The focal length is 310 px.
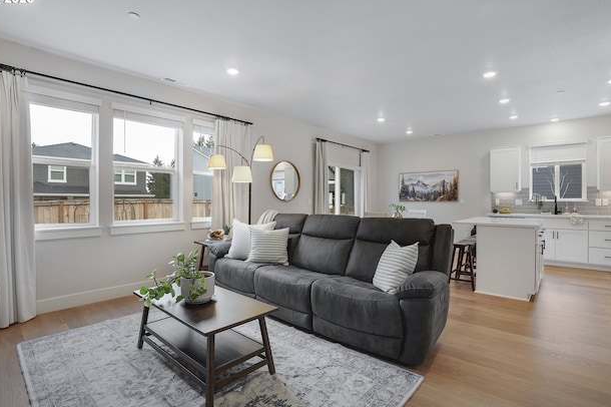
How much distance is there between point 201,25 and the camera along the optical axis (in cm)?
276

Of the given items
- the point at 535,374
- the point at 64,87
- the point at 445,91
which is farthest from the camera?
the point at 445,91

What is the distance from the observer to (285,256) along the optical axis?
353 centimetres

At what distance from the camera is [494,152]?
6457 mm

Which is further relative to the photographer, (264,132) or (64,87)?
(264,132)

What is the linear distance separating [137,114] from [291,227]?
94.1 inches

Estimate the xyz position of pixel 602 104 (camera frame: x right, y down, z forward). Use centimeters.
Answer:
(466, -155, 487)

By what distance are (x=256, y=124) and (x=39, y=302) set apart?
3.64m

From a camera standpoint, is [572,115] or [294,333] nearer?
[294,333]

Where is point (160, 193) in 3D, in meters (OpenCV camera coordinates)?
(-1.96, -0.13, 4.26)

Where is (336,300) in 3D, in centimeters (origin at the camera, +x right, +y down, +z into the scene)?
(24, 77, 248)

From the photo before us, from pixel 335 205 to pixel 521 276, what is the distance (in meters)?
4.08

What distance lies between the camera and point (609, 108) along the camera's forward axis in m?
5.09

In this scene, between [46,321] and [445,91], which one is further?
[445,91]

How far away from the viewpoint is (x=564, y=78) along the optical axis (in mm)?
3853

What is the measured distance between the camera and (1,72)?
295 cm

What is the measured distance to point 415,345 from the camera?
2.15 m

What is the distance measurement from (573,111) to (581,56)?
2577mm

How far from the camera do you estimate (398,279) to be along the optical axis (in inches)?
97.3

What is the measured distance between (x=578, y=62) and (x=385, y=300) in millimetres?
3496

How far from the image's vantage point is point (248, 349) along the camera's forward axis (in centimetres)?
210

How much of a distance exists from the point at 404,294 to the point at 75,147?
3.75 m

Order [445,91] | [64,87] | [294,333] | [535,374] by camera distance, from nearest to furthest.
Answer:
1. [535,374]
2. [294,333]
3. [64,87]
4. [445,91]
